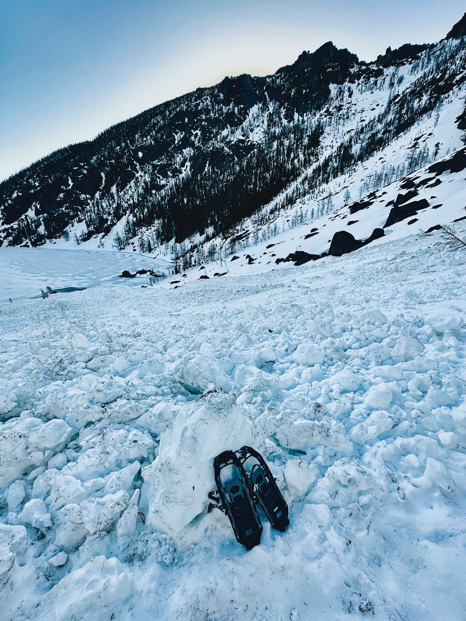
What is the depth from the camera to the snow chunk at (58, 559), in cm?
215.2
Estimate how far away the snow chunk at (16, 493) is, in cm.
270.3
